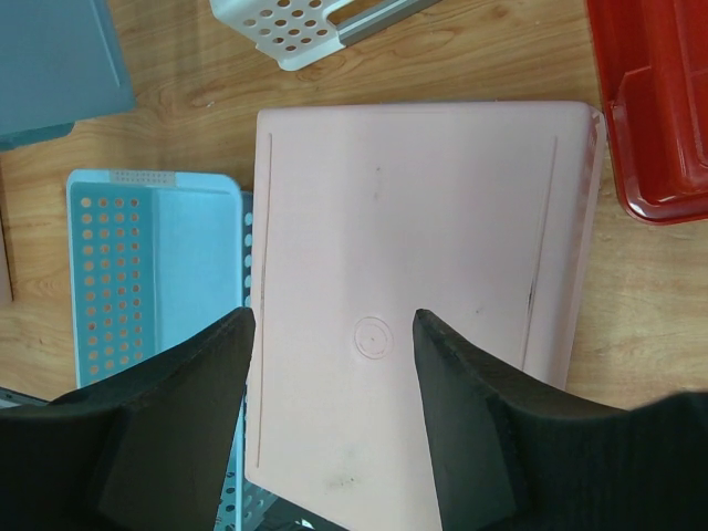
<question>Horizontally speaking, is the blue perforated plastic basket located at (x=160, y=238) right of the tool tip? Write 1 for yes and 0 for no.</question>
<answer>0</answer>
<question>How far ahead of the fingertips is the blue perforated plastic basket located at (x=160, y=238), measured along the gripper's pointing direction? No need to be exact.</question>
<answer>23 cm forward.</answer>
